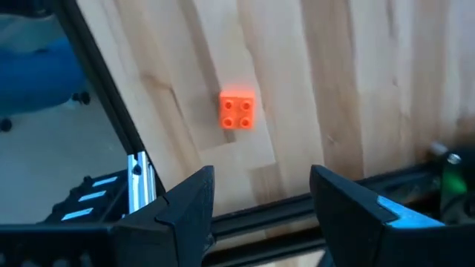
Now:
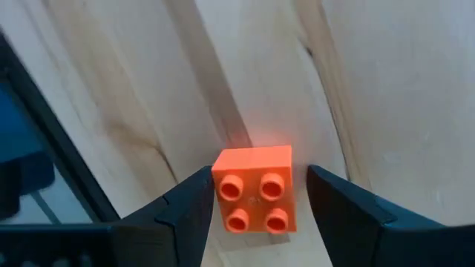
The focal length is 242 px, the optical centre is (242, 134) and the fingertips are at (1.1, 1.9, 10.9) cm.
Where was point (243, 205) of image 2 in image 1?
[232, 113]
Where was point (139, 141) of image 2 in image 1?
[160, 85]
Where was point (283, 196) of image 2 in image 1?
[249, 109]
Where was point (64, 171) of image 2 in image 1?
[107, 103]
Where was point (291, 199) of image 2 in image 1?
[252, 111]
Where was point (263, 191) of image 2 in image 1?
[242, 107]
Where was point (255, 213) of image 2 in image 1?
[237, 117]
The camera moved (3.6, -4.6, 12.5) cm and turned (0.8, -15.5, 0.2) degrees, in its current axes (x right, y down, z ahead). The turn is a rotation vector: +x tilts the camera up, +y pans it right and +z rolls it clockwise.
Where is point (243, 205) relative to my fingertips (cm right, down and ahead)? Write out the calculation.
Match in image 1: (232, 113)
Lens distortion: small
Without the rotation = (232, 113) rotated by (-0.8, 15.5, -0.2) degrees = (298, 116)
Shift in y = 116 - 205 = -89 px
Pixels from centre = 116 - 134 = -18 px
Depth = (focal length · move down - pixels from centre · move ahead) / shift = (242 · (-4.6) - (-18) · 12.5) / (-89) = (-1113.2 - (-225)) / (-89) = -888.2 / (-89) = 10.0 cm
Right of the camera = (x - centre x) · depth / focal length = (243 - 242) · 10.0 / 242 = 0.0 cm
Down from the camera = (y - centre y) · depth / focal length = (205 - 134) · 10.0 / 242 = 2.9 cm
From the fingertips = (right, down, depth) - fingertips = (0.0, 2.9, 10.0) - (1.1, 1.9, 10.9) = (-1.1, 1.0, -0.9) cm
Would the fingertips close on that exact spot? yes
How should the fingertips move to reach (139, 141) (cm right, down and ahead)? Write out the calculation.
Match in image 1: (160, 85)
Lens distortion: small
Without the rotation = (160, 85) rotated by (-0.8, 15.5, -0.2) degrees = (228, 91)
Shift in x = 228 - 139 = 89 px
Pixels from centre = 228 - 242 = -14 px
Depth = (focal length · move right - pixels from centre · move ahead) / shift = (242 · 3.6 - (-14) · 12.5) / 89 = (871.2 - (-175)) / 89 = 1046.2 / 89 = 11.8 cm
Right of the camera = (x - centre x) · depth / focal length = (139 - 242) · 11.8 / 242 = -5.0 cm
Down from the camera = (y - centre y) · depth / focal length = (141 - 134) · 11.8 / 242 = 0.3 cm
From the fingertips = (right, down, depth) - fingertips = (-5.0, 0.3, 11.8) - (1.1, 1.9, 10.9) = (-6.1, -1.6, 0.9) cm
Would the fingertips close on that exact spot? no
